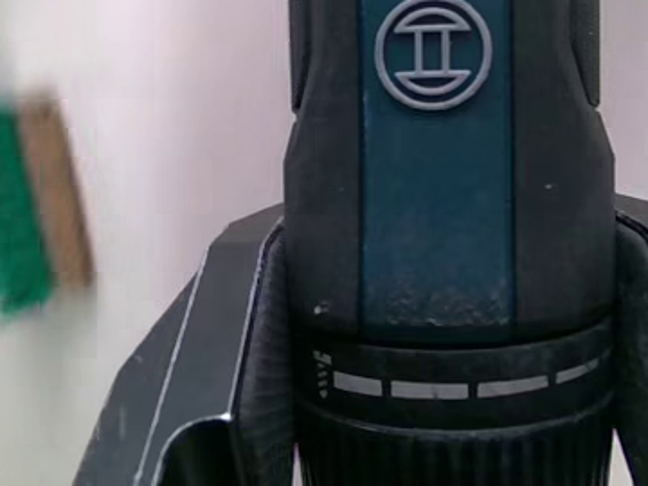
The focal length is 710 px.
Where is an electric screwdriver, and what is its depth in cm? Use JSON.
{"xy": [450, 159], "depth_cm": 7.0}
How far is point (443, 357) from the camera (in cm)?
7.0
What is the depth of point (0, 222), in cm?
15.6
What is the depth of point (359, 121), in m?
0.071
